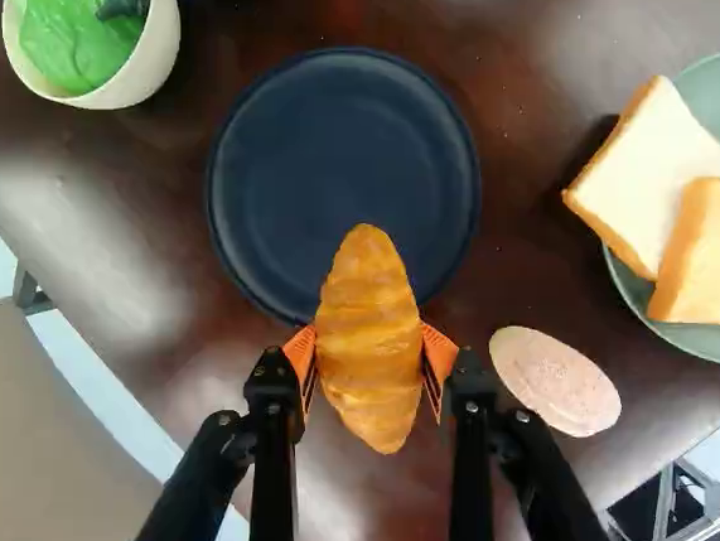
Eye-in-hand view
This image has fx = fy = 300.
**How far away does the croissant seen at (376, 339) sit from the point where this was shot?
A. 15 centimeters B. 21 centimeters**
A. 15 centimeters

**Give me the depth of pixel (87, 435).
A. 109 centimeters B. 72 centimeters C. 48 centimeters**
C. 48 centimeters

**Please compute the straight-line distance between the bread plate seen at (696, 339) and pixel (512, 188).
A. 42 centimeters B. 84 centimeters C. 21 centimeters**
C. 21 centimeters

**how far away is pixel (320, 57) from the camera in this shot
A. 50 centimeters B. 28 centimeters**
B. 28 centimeters

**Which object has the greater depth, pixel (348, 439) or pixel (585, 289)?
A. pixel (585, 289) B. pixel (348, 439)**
B. pixel (348, 439)

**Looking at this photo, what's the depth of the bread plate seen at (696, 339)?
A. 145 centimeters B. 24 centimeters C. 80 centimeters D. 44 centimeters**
B. 24 centimeters

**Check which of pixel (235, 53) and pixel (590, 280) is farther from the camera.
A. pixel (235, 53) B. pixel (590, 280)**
A. pixel (235, 53)

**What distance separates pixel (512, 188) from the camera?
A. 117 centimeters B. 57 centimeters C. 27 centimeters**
C. 27 centimeters

